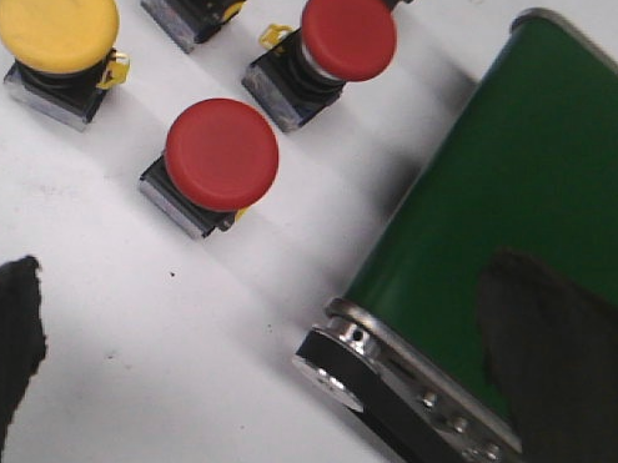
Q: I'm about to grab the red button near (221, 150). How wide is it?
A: Probably around 0.037 m.
